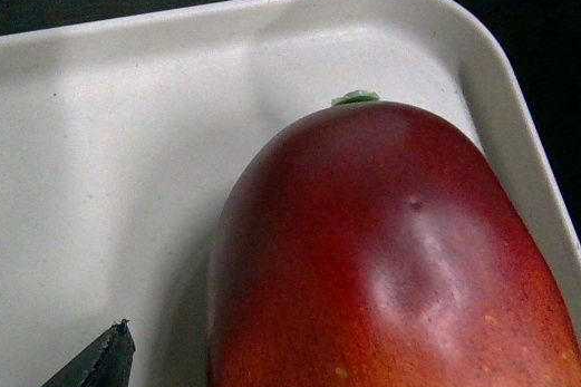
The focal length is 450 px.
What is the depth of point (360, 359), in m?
0.06
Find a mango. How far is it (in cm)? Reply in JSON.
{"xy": [394, 318], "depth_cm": 6.4}
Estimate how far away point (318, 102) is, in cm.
11.8
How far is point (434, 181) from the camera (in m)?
0.07
